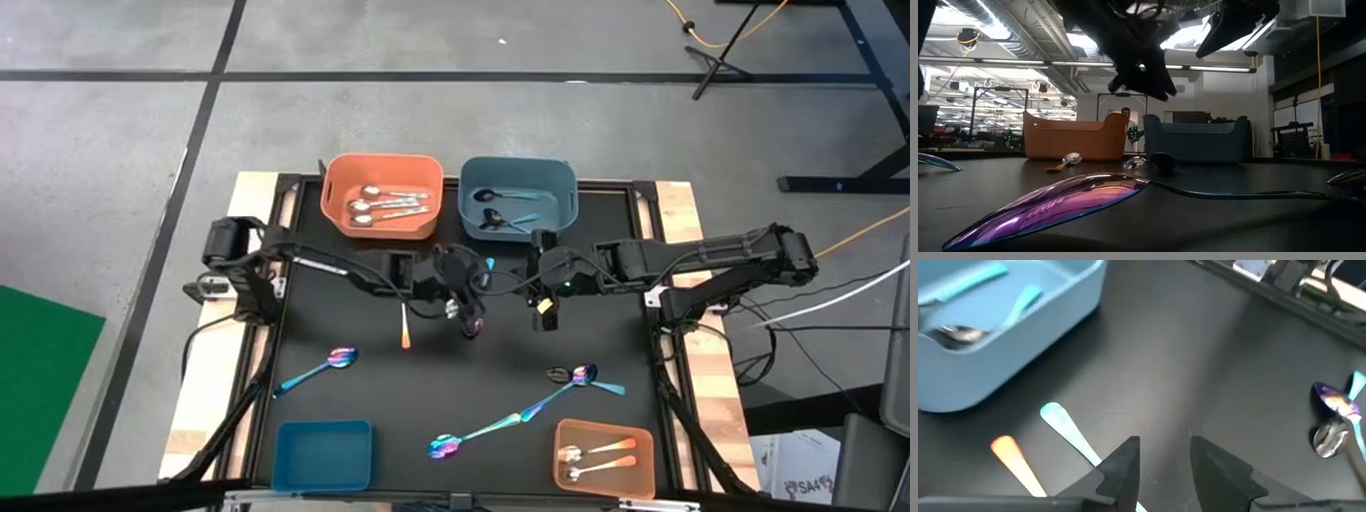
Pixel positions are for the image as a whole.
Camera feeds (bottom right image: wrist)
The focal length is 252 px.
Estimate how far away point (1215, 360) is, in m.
0.320
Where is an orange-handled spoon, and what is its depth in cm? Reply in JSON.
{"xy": [1013, 461], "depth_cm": 21.0}
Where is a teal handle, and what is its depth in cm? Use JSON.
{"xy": [1065, 424], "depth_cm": 24.0}
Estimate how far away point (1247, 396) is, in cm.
29.9
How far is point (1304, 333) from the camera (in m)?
0.383
